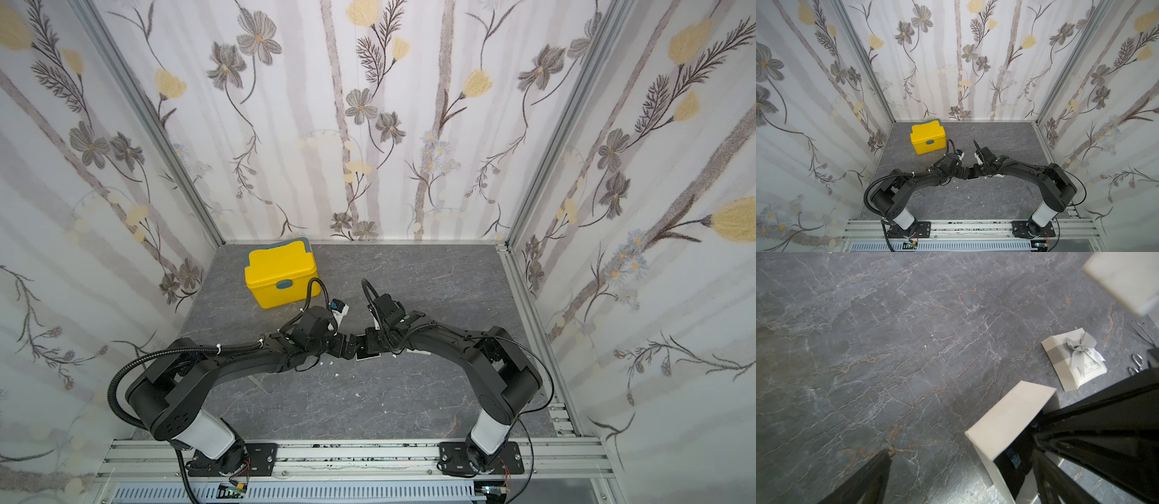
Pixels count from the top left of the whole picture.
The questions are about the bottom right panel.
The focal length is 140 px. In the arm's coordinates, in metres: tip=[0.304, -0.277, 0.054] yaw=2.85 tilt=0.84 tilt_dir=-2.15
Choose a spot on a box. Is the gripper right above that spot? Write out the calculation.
Box: pixel (1006, 419)
Going straight down, the gripper lands at: (947, 447)
Offset right in the image ~ 0.034 m
Offset up in the image ~ 0.023 m
Image right, in the arm's axes = (cos(yaw), sin(yaw)) = (cos(2.85), sin(2.85)) = (-0.958, 0.287)
Image up, in the arm's axes = (-sin(yaw), cos(yaw)) = (-0.287, -0.958)
Move = offset right * image right + offset up * image up = 0.034 * (-0.958, 0.287) + 0.023 * (-0.287, -0.958) = (-0.039, -0.012) m
Goal = tip + move = (0.304, -0.277) + (-0.039, -0.012) = (0.265, -0.289) m
Length of the move = sqrt((-0.039)**2 + (-0.012)**2) = 0.041 m
Lined up (within 0.02 m)? 0.041 >= 0.02, so no
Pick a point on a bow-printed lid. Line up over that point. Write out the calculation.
Bow-printed lid: pixel (1074, 358)
Going straight down, the gripper lands at: (947, 447)
Offset right in the image ~ 0.166 m
Offset up in the image ~ 0.098 m
Image right, in the arm's axes = (cos(yaw), sin(yaw)) = (cos(2.85), sin(2.85)) = (-0.958, 0.287)
Image up, in the arm's axes = (-sin(yaw), cos(yaw)) = (-0.287, -0.958)
Move = offset right * image right + offset up * image up = 0.166 * (-0.958, 0.287) + 0.098 * (-0.287, -0.958) = (-0.187, -0.046) m
Goal = tip + move = (0.304, -0.277) + (-0.187, -0.046) = (0.117, -0.323) m
Length of the move = sqrt((-0.187)**2 + (-0.046)**2) = 0.193 m
Already lined up (within 0.02 m)? 0.193 >= 0.02, so no
